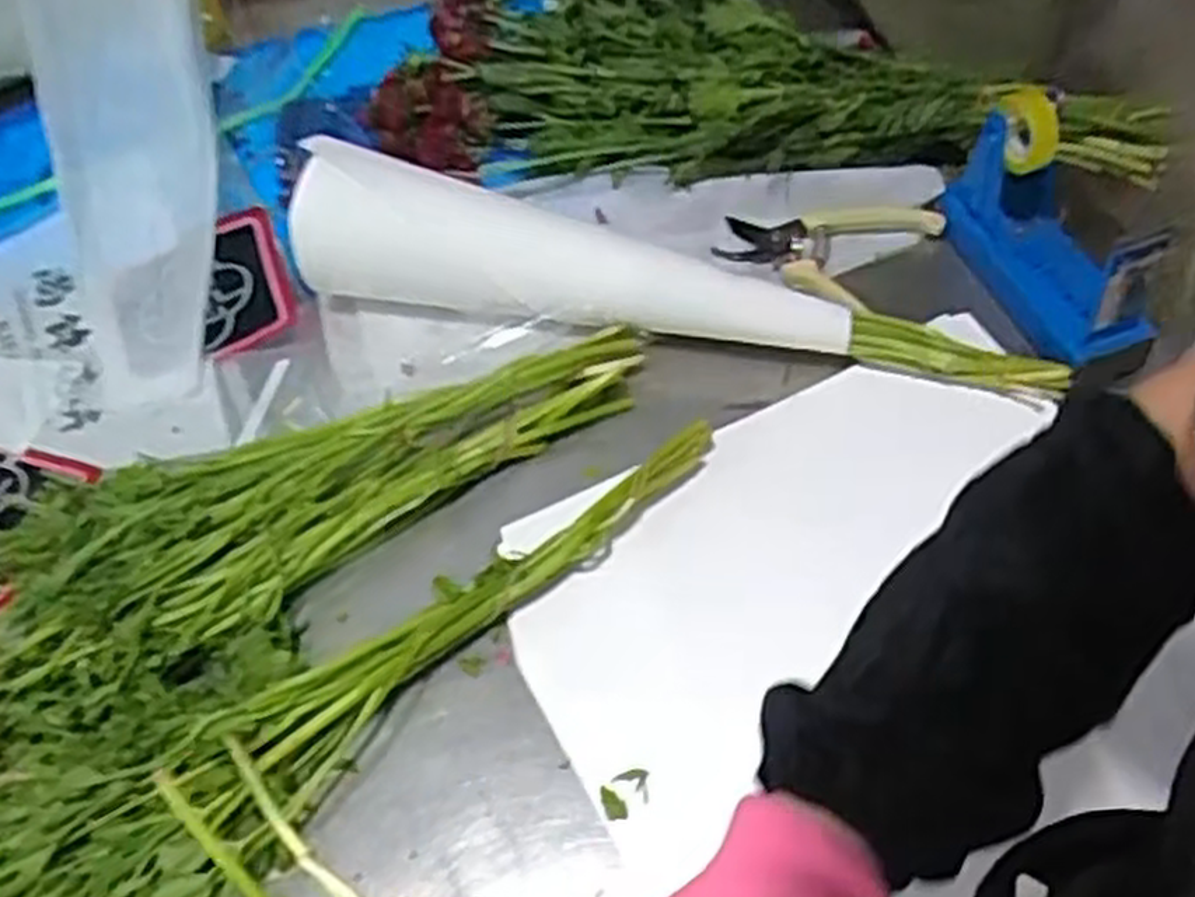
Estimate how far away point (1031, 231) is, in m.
0.744
